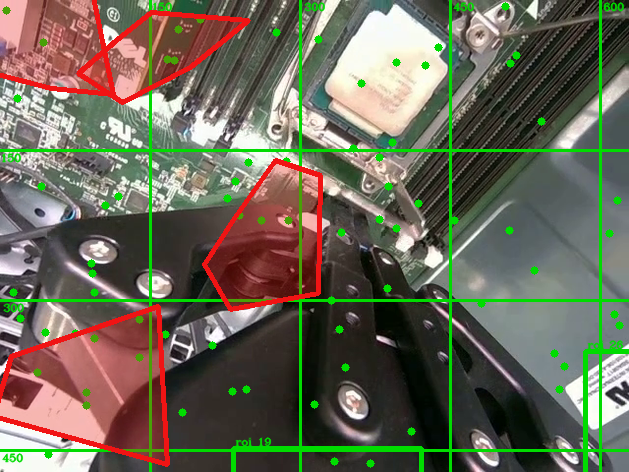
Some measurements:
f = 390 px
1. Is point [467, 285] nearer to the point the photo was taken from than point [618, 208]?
Nope.
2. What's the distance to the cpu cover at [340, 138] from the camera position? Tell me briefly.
Somewhere near 186 mm.
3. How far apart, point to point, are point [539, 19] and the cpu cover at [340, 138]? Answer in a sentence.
I get 97 mm.
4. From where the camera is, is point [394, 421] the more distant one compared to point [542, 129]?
Nope.
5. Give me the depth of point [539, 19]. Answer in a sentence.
I'd estimate 164 mm.
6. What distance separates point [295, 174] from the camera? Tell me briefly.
201 mm or so.
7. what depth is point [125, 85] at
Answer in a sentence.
Point [125, 85] sits about 176 mm away.
